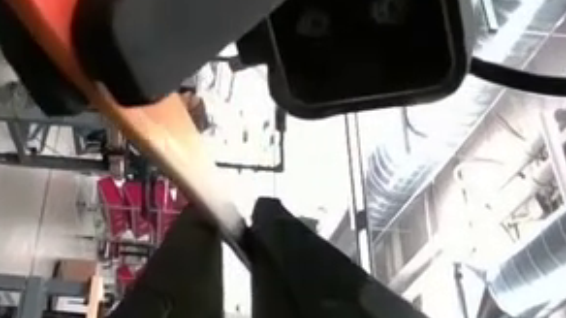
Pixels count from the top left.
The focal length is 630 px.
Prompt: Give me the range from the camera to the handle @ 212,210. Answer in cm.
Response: about 8.9 cm

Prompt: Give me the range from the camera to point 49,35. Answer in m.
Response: about 0.058 m

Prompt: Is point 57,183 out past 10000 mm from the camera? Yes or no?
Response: no

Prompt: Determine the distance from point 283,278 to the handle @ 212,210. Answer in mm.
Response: about 18 mm

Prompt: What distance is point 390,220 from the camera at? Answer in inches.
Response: about 172.0 in

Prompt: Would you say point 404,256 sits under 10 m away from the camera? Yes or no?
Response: yes

